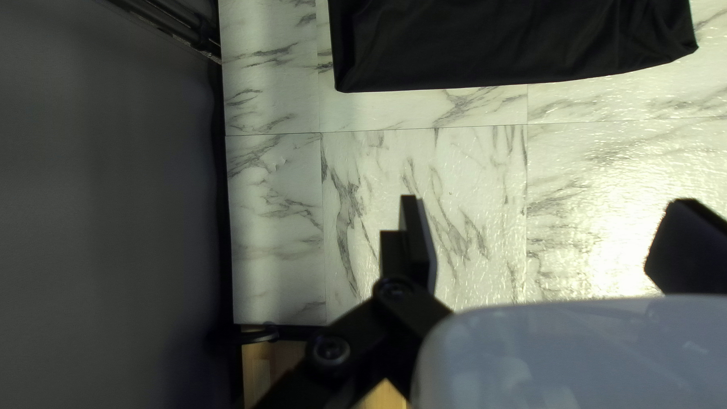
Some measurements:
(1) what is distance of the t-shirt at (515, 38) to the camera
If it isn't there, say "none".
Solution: 58.0 cm
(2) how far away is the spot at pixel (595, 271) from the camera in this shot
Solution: 59.5 cm
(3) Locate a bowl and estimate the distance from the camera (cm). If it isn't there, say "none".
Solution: none
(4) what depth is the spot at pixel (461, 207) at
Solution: 61.5 cm
